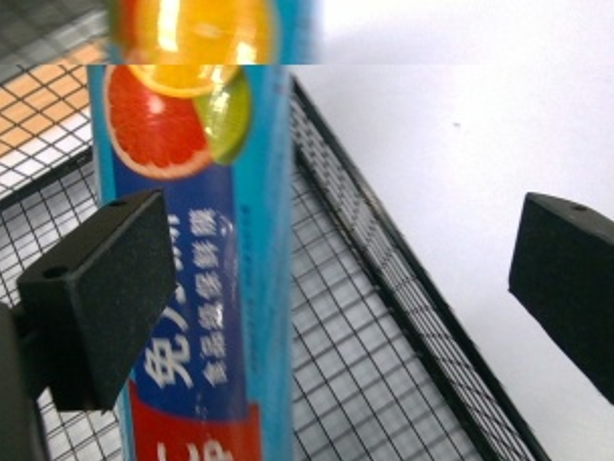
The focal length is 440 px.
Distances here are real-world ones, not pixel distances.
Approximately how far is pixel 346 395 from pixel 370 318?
0.04 meters

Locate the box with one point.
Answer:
(209, 288)

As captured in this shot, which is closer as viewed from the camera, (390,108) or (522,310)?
(522,310)

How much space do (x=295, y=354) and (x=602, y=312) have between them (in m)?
0.17

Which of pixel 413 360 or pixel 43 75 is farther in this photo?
pixel 43 75

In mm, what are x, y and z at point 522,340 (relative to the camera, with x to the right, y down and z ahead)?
(109, 56, 220)

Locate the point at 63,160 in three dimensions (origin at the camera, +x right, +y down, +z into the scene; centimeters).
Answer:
(-14.5, -4.2, 26.2)

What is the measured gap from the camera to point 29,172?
10.29 inches

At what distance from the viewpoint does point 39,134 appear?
24.3cm

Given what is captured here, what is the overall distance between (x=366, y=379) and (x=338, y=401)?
0.71 inches

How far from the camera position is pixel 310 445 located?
0.22 m

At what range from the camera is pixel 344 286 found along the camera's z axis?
0.769ft

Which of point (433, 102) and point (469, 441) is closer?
point (469, 441)

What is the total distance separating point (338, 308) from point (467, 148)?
0.11m

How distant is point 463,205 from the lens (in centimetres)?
23.7

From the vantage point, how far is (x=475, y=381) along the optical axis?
0.20 meters

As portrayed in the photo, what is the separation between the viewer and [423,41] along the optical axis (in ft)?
0.86

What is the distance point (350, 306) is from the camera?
232 millimetres
